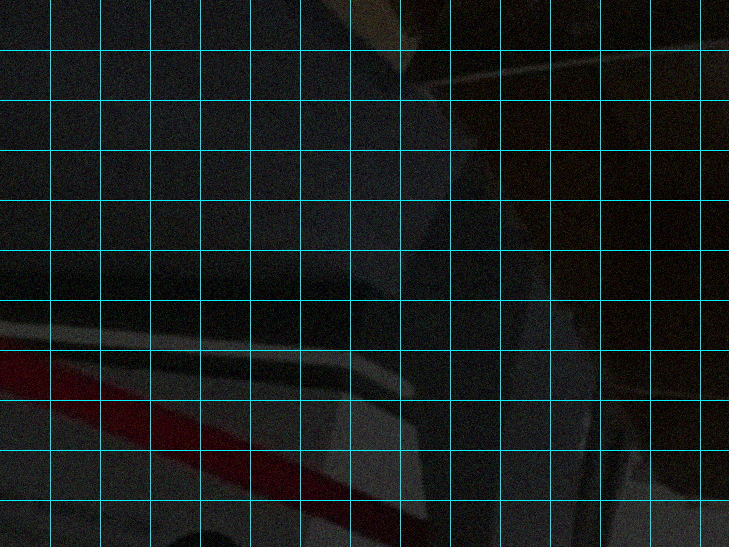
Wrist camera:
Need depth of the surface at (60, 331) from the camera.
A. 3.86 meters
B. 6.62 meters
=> A
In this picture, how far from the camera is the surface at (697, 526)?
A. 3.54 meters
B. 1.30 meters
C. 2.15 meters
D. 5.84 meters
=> A
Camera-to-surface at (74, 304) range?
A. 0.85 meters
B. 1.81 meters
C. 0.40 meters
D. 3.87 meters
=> D
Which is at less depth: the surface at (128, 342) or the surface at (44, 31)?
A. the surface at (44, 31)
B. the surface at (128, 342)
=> A
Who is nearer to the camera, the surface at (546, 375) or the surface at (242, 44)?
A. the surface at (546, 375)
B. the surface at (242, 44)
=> A
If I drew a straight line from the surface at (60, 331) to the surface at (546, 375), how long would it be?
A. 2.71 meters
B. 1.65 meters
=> A
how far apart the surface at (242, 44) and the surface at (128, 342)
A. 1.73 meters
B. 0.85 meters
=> A
